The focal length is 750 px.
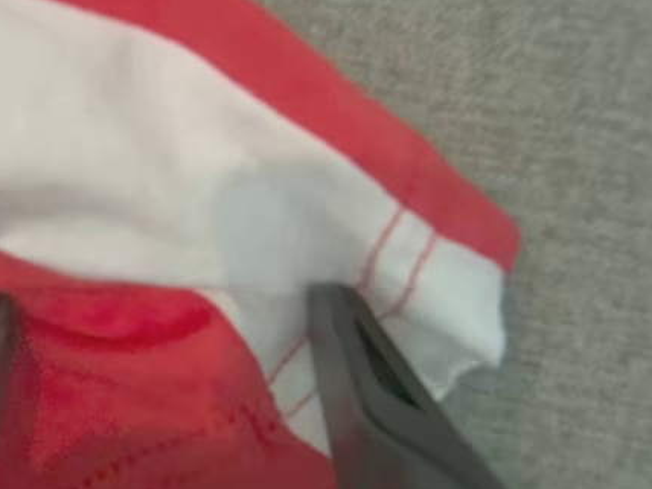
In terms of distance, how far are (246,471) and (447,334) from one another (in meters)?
0.03

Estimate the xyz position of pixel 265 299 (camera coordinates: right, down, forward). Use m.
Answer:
(-0.007, 0.007, 0.094)

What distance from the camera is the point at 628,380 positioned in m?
0.10

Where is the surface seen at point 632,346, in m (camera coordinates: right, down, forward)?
(0.034, 0.012, 0.097)

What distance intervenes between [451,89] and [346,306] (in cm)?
2.8

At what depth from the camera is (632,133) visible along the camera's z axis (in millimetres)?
96

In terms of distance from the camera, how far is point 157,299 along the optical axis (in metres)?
0.09

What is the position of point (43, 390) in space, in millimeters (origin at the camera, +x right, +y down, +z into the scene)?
(-36, 19, 92)

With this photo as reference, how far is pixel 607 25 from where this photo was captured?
0.10 meters

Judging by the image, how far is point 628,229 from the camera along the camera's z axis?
3.80 inches

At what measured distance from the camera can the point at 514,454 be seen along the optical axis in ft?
0.32

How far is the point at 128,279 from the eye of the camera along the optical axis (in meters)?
0.09

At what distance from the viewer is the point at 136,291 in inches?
3.65

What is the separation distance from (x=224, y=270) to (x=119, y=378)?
0.063ft

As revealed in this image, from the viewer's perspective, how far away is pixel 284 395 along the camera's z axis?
9.6 cm

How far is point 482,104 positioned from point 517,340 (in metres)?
0.03

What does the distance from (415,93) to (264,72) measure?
0.058ft
